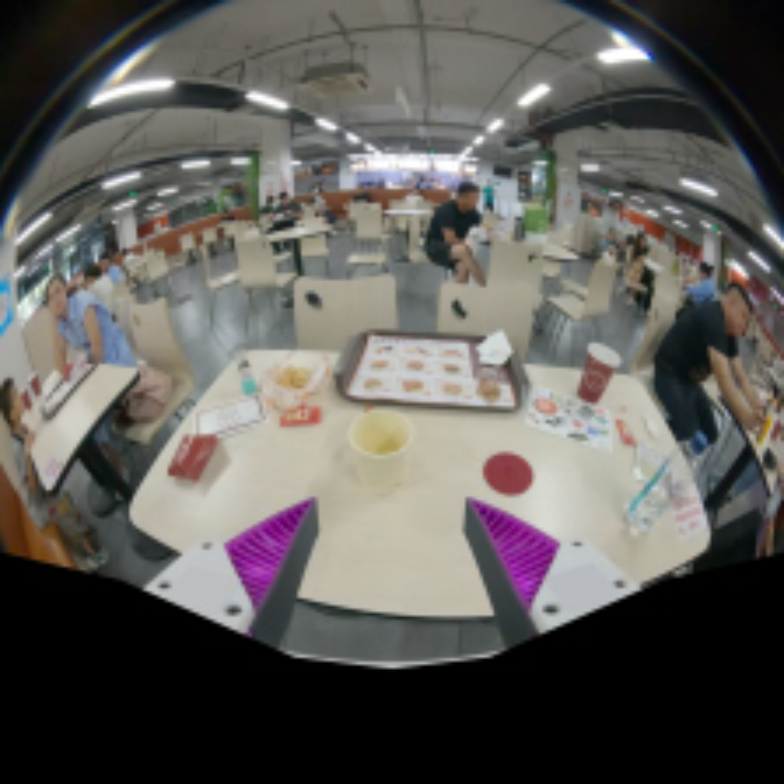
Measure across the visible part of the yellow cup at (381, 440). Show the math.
Physical span ≈ 12.1 cm
Opposite edges: (381, 411), (381, 491)
Apparent span = 491 − 411 = 80 px
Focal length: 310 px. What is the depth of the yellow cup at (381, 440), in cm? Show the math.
Distance from the camera = focal length × physical span / apparent span = 310 × 12.1 / 80 = 46.9 cm
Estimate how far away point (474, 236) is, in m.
2.071
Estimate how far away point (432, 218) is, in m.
2.356
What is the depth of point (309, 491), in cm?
45.7
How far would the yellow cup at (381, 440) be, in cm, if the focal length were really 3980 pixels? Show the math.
Distance from the camera = focal length × physical span / apparent span = 3980 × 12.1 / 80 = 602.0 cm
